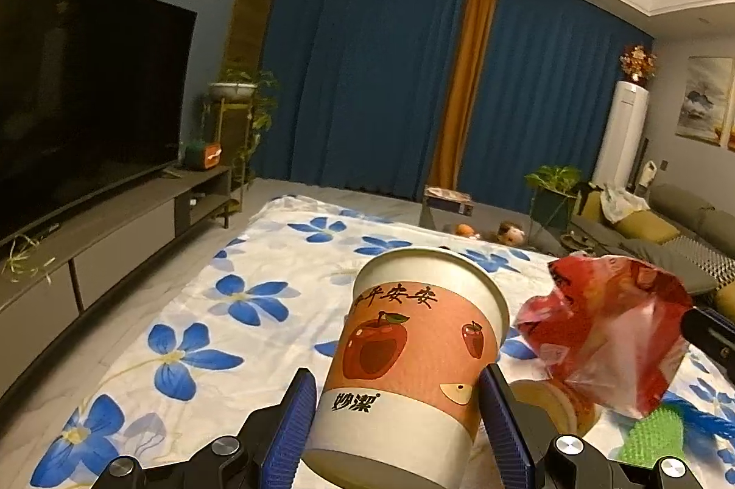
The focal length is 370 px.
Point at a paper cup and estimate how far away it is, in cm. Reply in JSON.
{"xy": [397, 419], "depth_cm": 9.6}
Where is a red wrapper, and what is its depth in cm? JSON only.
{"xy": [607, 337], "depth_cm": 18.6}
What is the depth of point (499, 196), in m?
3.46
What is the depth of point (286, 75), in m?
2.90
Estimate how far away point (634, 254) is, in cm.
191.9
